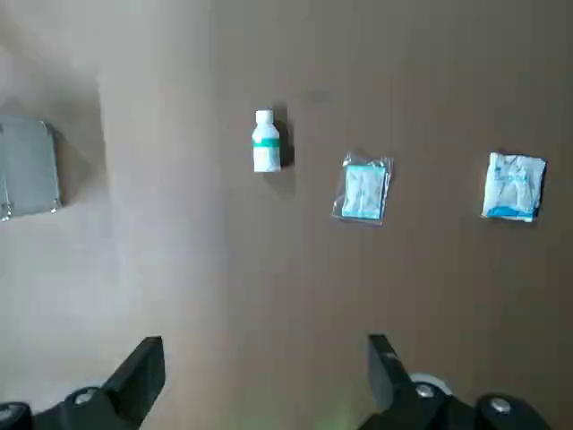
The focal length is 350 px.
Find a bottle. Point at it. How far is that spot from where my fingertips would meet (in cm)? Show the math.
Where the fingertips would meet: pixel (268, 338), depth ≈ 15.6 cm
Bottle: pixel (265, 134), depth ≈ 56.0 cm
Ahead = object depth − fingertip depth = 56.0 − 15.6 = 40.4 cm
Right of the fingertips ≈ -2.7 cm
Down from the fingertips ≈ -18.7 cm
Distance = √(ahead² + right² + down²) = √(40.4² + (-2.7)² + (-18.7)²) = 44.6 cm
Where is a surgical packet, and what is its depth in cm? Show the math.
Location: (364, 178)
Edge pixels: (356, 220), (368, 157)
Apparent size = √((368 − 356)² + (220 − 157)²) = 64 px
Real size ≈ 11.2 cm
Depth = focal length × real size / apparent size = 350 × 11.2 / 64 = 61.2 cm
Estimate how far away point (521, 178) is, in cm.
57.1
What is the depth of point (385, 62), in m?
0.570
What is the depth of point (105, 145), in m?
0.628
